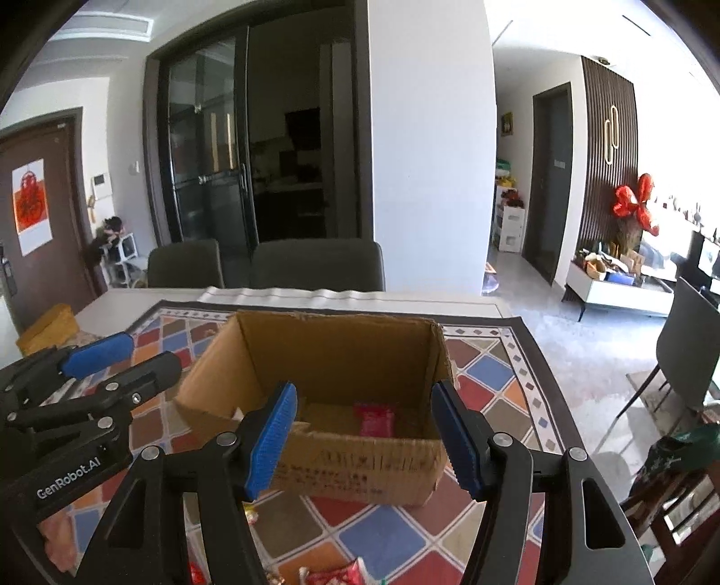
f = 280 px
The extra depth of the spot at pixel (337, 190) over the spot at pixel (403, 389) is 1131 millimetres.
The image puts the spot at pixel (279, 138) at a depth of 1485 millimetres.
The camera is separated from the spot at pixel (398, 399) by 345 millimetres.
